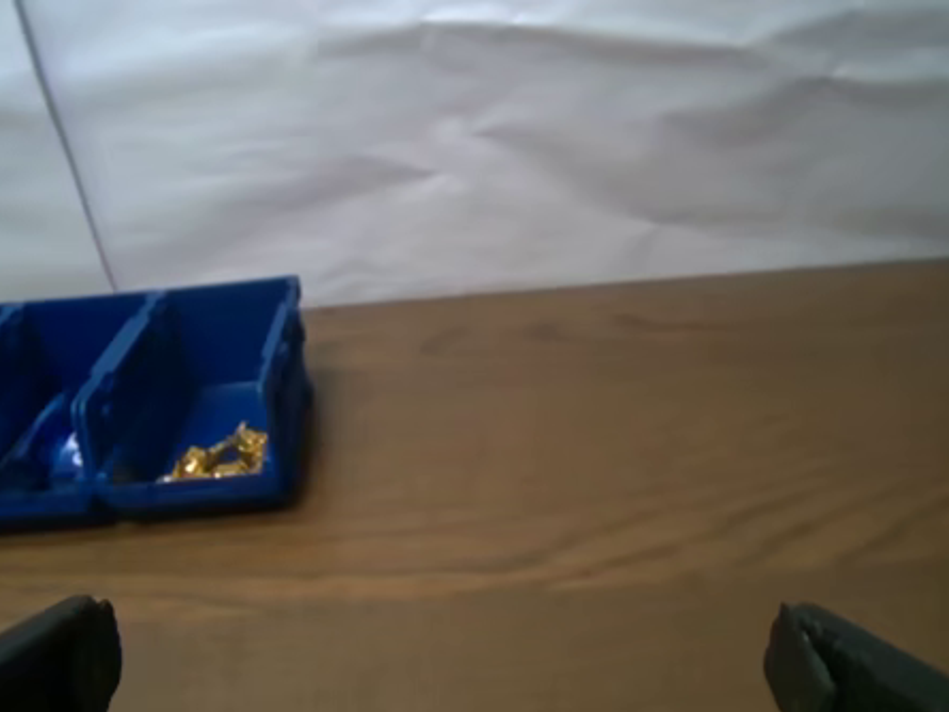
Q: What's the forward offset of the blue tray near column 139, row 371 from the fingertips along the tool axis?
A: 30.1 cm.
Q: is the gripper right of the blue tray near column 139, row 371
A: Yep.
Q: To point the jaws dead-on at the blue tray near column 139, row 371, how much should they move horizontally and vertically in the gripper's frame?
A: Left by 19.5 cm, down by 11.7 cm.
